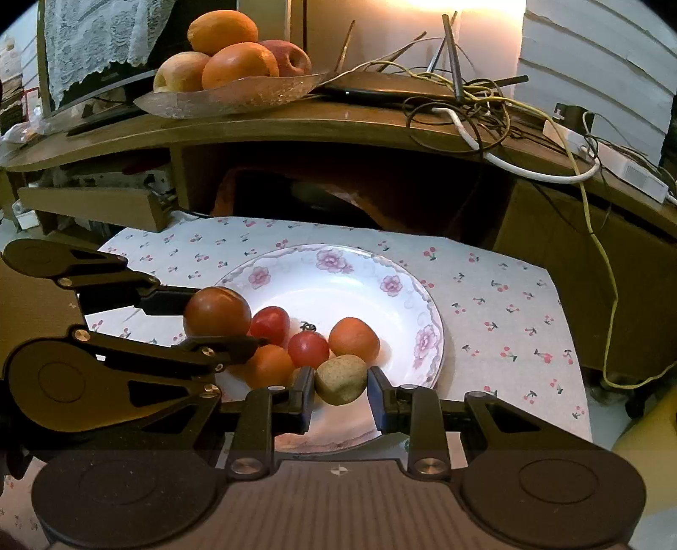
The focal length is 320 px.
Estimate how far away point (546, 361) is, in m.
0.222
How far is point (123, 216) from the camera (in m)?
0.369
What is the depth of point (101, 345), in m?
0.094
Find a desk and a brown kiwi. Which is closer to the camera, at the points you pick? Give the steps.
Desk: pixel (499, 305), depth ≈ 26.9 cm
Brown kiwi: pixel (341, 379), depth ≈ 14.7 cm
Comparison: 14.7 < 26.9
Closer: brown kiwi
